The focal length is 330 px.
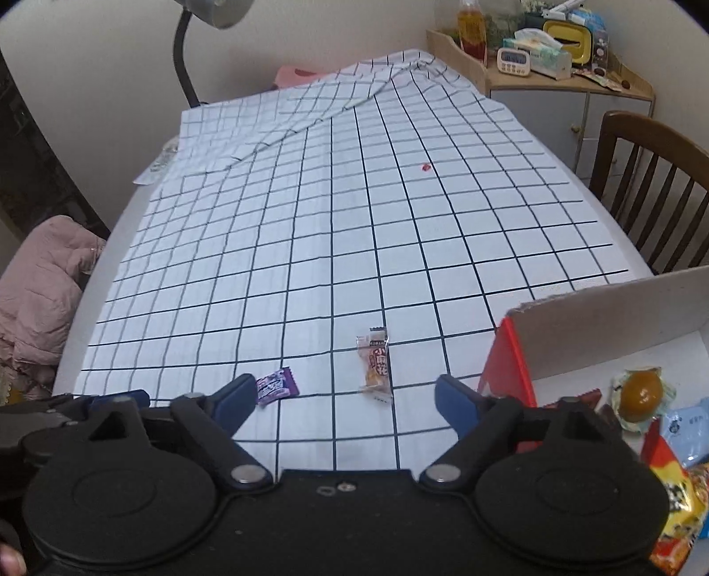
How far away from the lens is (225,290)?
0.360 m

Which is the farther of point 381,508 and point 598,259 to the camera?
point 598,259

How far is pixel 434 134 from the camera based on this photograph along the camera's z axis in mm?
473

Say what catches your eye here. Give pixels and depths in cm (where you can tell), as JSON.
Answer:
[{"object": "wooden chair", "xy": [648, 175]}, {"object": "small corner cabinet", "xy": [553, 106], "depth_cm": 55.2}, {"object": "tissue box", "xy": [538, 55], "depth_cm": 50.9}, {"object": "little digital clock", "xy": [512, 60], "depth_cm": 52.7}, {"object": "bottle", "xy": [472, 26]}, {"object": "gooseneck desk lamp", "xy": [179, 53], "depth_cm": 51.9}]

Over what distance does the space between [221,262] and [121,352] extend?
177 mm

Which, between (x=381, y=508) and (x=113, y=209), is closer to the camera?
(x=381, y=508)

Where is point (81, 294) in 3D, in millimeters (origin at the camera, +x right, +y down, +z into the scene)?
(-776, -25, 726)

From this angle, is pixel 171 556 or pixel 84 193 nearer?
pixel 171 556

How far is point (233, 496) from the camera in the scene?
0.050 m

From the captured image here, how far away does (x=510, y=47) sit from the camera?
554 millimetres

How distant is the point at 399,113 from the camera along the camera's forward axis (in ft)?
1.781

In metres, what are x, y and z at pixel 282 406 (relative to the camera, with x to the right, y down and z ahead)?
(-0.057, 0.088, 0.268)

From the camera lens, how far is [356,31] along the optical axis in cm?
66.9

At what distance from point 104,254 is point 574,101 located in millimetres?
1065

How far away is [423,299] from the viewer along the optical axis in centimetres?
30.2

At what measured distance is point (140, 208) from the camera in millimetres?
551

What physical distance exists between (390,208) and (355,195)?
0.057m

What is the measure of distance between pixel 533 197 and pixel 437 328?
0.741 ft
